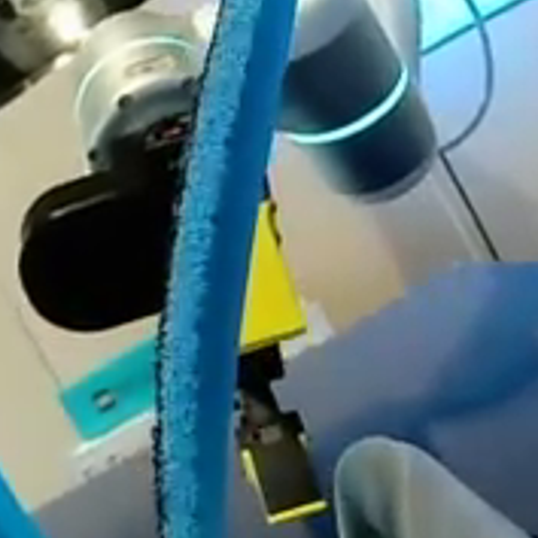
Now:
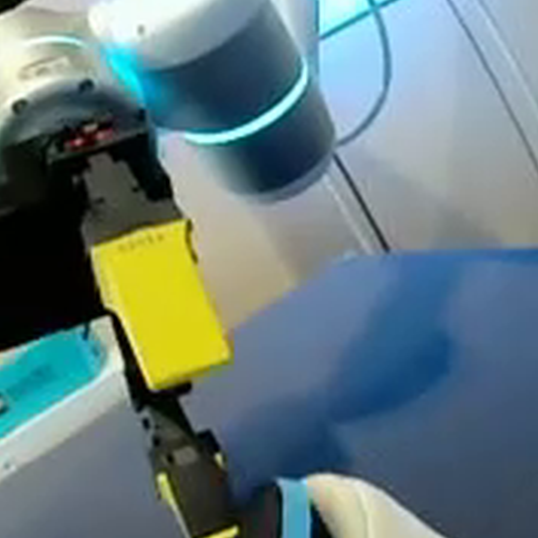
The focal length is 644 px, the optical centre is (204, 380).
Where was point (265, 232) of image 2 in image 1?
[379, 241]
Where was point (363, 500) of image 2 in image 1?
moved
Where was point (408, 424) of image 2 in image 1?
[504, 419]
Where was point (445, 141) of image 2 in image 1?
out of view
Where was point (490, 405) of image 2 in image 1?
out of view
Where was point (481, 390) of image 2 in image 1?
out of view
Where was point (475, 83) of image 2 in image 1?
out of view
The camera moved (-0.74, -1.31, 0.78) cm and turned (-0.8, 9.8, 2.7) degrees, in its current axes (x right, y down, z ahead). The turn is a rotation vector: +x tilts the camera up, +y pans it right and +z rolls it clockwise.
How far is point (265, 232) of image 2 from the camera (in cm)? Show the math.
Same point in image 1: (379, 241)
Lens distortion: too large to triangulate
Estimated depth ≈ 214.5 cm
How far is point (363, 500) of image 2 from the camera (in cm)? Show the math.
Same point in image 1: it moved, so can't triangulate
Estimated depth ≈ 11.7 cm
